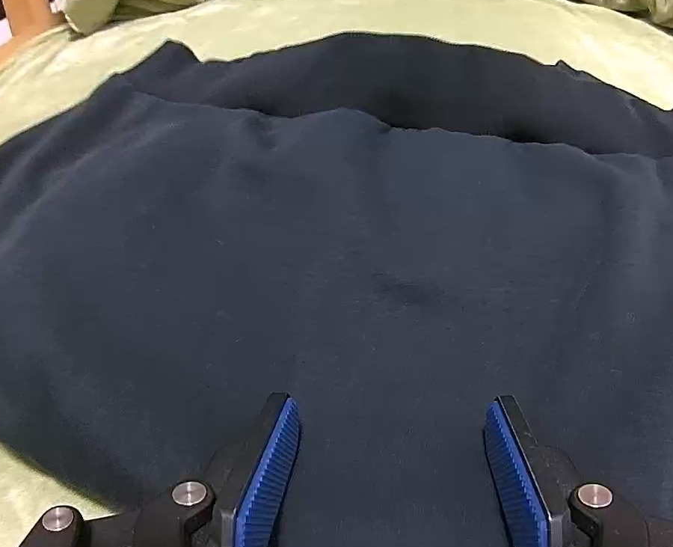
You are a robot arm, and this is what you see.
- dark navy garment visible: Y.
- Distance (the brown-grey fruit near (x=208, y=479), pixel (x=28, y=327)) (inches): Not visible.
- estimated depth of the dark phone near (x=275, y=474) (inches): Not in the image.
